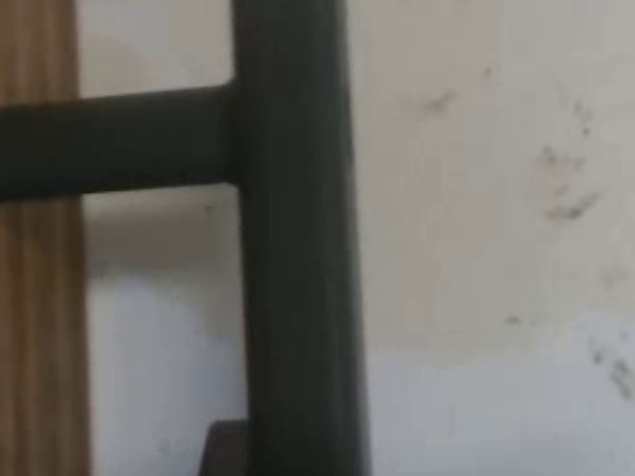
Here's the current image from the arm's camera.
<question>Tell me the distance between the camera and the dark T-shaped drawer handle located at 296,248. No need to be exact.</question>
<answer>17cm</answer>
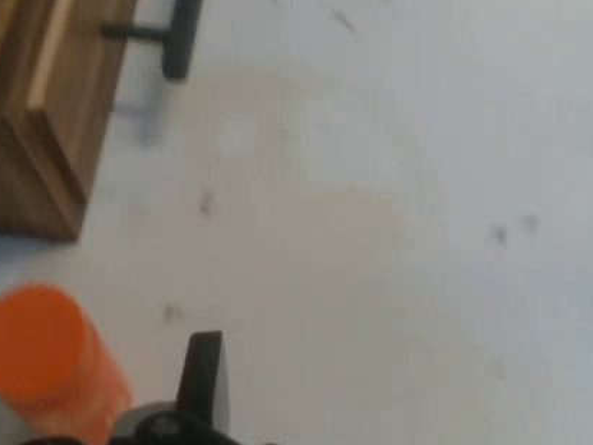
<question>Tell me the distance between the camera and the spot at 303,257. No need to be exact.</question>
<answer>52cm</answer>
